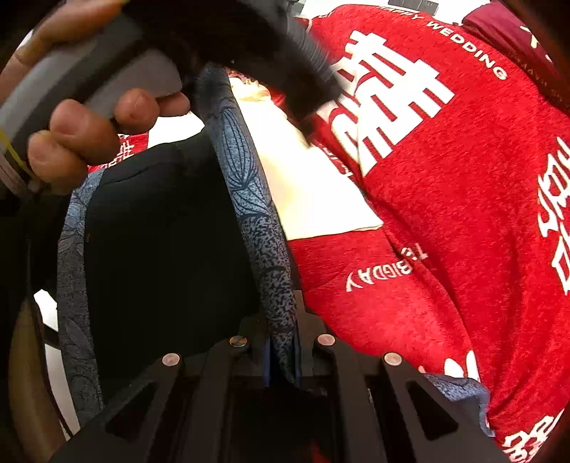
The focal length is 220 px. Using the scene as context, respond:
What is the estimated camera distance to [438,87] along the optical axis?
0.818ft

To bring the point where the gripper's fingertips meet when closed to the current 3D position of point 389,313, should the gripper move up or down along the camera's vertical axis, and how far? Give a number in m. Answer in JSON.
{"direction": "down", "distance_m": 0.056}

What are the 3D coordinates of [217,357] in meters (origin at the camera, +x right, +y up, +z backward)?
(-0.023, -0.041, -0.069)

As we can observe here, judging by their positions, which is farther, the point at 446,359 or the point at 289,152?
the point at 289,152

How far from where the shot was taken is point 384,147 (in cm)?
34.3

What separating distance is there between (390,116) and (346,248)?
27.2 cm

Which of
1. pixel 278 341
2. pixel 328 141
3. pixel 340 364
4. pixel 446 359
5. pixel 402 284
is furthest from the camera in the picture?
pixel 328 141

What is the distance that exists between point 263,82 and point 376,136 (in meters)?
0.350

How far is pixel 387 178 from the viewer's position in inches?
13.76

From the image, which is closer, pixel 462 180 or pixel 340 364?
pixel 340 364

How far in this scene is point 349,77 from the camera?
0.379m

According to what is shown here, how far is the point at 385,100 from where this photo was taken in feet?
1.085

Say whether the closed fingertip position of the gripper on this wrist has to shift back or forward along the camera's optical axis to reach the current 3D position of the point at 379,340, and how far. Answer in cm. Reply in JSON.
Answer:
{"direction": "forward", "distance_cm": 8.4}

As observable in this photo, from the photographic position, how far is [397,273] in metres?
0.344

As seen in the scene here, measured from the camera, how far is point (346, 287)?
26.7 cm

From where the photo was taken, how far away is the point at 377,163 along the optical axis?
35.9cm

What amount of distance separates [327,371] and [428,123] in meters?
0.409

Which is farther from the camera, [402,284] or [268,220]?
[402,284]

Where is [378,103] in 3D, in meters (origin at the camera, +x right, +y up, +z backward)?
(0.191, 0.273, -0.341)

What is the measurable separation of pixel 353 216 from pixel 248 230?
0.251 meters

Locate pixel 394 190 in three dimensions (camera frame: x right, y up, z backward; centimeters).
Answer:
(19.7, 9.0, -34.2)

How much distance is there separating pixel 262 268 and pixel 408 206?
0.326 metres

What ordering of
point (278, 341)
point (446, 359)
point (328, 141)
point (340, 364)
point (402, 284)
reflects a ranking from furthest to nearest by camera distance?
point (328, 141)
point (402, 284)
point (446, 359)
point (278, 341)
point (340, 364)

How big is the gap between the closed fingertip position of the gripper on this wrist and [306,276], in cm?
11.8

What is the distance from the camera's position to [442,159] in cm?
27.1

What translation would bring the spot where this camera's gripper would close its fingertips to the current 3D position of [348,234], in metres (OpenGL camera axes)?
(0.096, 0.047, -0.180)

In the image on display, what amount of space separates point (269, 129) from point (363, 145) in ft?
0.595
